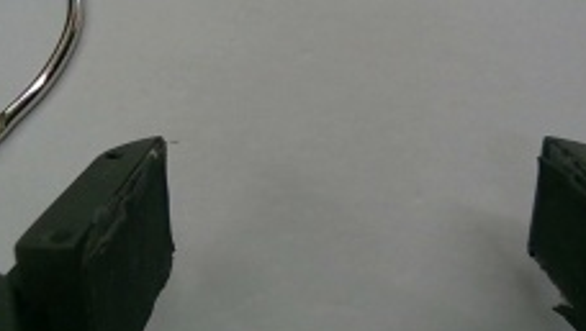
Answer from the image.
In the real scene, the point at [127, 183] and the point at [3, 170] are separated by 7 centimetres, point to point.
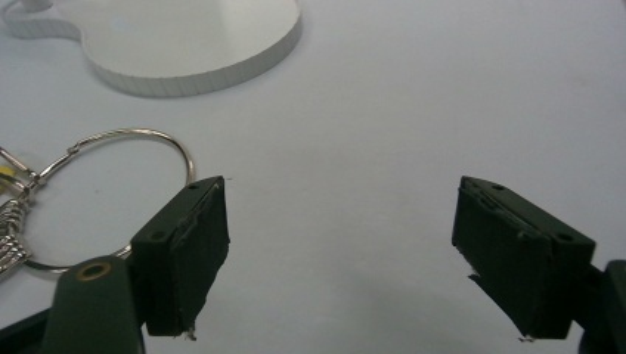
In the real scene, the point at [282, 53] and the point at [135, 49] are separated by 11 centimetres, point to point.
